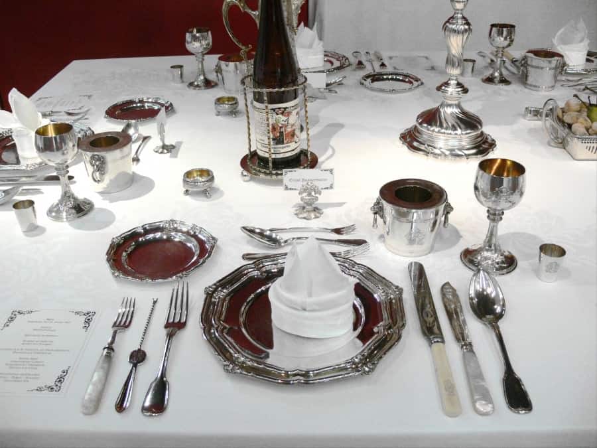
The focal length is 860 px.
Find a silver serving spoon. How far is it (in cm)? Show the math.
Position in the image: (491, 316)
Edges: (477, 269), (523, 413)
Size in the image = sqrt((523 - 477)^2 + (413 - 269)^2) = 151 px
Real size ≈ 19.1 cm
Distance from the camera = focal length * real size / size in the image = 860 * 19.1 / 151 = 108.8 cm
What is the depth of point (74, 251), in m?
1.259
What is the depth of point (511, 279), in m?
1.168
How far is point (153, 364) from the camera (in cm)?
102.7
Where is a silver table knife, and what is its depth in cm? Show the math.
Position in the image: (434, 338)
Edges: (414, 261), (455, 415)
Size in the image = sqrt((455 - 414)^2 + (415 - 261)^2) = 159 px
Real size ≈ 19.5 cm
Distance from the camera = focal length * real size / size in the image = 860 * 19.5 / 159 = 105.5 cm
